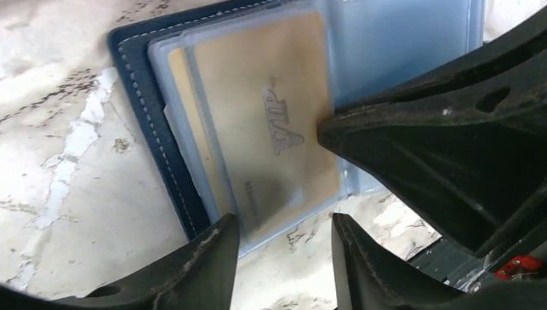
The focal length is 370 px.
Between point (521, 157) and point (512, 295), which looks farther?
point (521, 157)

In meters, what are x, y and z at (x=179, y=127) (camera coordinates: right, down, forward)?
(-0.033, -0.010, 0.137)

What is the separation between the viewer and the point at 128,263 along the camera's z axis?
151mm

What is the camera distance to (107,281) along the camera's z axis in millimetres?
150

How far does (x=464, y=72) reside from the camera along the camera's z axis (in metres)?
0.115

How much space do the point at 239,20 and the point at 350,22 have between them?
0.154ft

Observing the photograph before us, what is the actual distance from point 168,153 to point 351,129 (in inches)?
2.79

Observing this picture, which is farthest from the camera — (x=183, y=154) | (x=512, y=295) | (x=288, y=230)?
(x=288, y=230)

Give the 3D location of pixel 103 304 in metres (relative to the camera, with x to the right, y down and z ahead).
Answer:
(-0.027, 0.024, 0.059)

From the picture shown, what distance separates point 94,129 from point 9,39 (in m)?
0.033

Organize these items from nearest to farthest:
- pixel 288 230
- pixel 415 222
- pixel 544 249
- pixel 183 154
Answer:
pixel 544 249, pixel 183 154, pixel 288 230, pixel 415 222

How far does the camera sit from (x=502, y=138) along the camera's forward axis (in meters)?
0.106

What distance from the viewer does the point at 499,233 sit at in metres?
0.115

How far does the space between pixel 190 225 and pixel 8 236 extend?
0.061 metres

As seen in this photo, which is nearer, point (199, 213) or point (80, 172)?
point (80, 172)

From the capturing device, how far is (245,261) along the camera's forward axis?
0.179 m

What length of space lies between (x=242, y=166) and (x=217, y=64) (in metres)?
0.040

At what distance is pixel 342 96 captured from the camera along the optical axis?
163 mm

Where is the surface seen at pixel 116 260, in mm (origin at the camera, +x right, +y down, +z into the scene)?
(-62, 42, 149)

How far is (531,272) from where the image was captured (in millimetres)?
110

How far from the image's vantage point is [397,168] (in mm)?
142

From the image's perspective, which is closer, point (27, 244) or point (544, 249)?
point (544, 249)

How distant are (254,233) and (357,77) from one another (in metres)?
0.083
